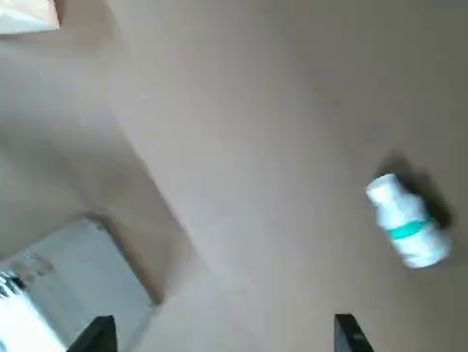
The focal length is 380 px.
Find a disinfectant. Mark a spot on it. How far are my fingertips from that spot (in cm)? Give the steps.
Where the fingertips would meet: at (228, 319), depth ≈ 15.6 cm
Disinfectant: at (417, 236), depth ≈ 38.3 cm
Forward = object depth - fingertip depth = 38.3 - 15.6 = 22.7 cm
Right of the fingertips ≈ 18.1 cm
Down from the fingertips ≈ -0.4 cm
Distance = √(forward² + right² + down²) = √(22.7² + 18.1² + (-0.4)²) = 29.0 cm
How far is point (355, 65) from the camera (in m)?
0.382
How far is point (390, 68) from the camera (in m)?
0.377
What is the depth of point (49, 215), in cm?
50.0
